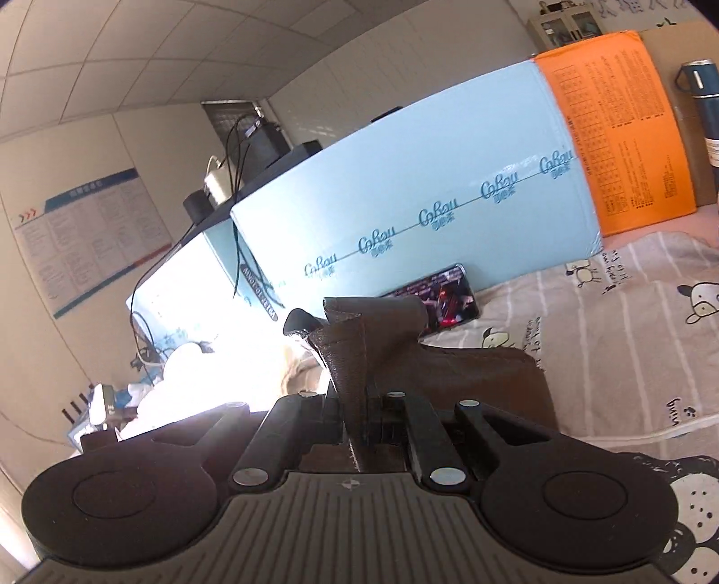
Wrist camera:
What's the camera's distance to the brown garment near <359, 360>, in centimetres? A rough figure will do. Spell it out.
Eleven centimetres
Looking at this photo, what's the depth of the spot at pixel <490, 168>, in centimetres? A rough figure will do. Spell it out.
Thirty-six centimetres
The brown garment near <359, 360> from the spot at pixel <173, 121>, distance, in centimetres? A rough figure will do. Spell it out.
Three hundred forty-seven centimetres
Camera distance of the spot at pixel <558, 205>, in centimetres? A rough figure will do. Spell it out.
Thirty-five centimetres
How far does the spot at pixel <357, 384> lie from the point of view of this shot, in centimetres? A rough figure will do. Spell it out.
Ten centimetres
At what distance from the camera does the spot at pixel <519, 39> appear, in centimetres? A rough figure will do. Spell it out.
Two hundred forty-seven centimetres
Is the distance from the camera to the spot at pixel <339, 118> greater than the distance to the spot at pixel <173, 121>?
Yes
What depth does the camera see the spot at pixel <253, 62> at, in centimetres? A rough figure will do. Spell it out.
Two hundred seventy-two centimetres
